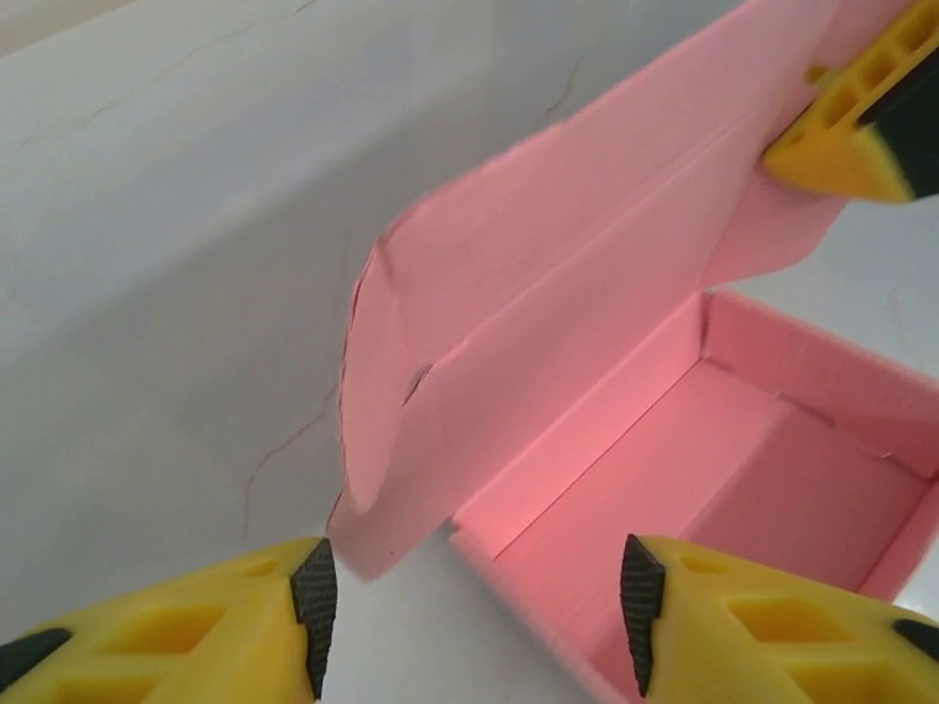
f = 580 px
Which way must you shift to be aligned with the paper box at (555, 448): left or right?
Answer: right
Along the approach direction, how far must the gripper still advance to reach the paper box, in inches? Round it. Number only.
Answer: 5
